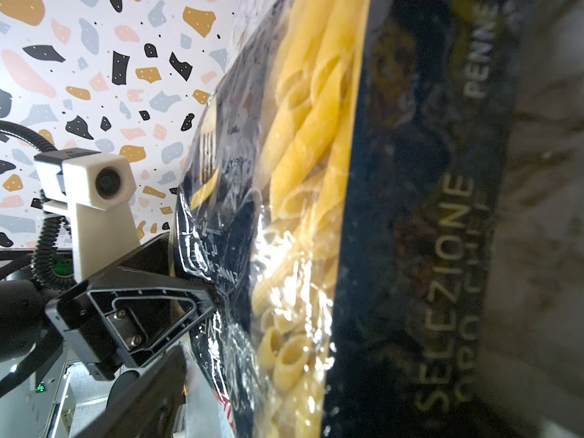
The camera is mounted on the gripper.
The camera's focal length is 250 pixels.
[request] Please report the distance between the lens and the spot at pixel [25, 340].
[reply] 18.9cm
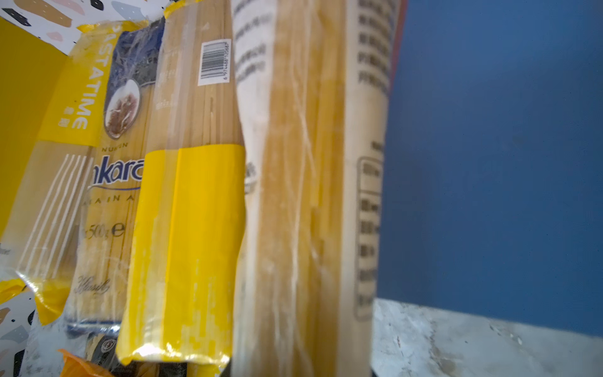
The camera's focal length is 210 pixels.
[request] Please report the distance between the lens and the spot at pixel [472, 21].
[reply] 11.6cm
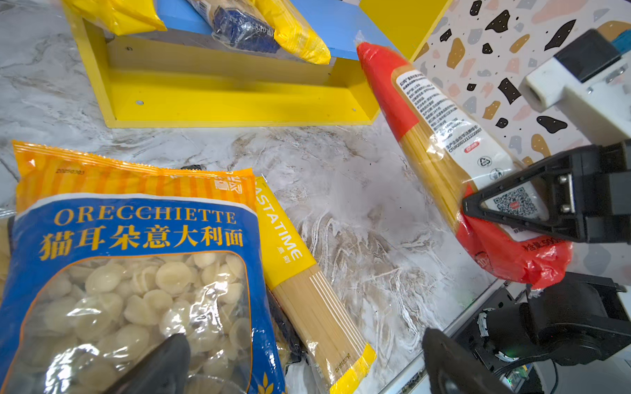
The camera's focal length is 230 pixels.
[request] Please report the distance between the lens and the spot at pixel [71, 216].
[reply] 15.0cm
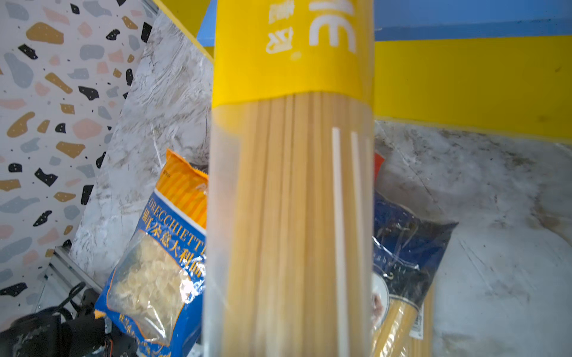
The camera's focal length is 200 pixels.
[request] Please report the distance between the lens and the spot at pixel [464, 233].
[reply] 21.9cm
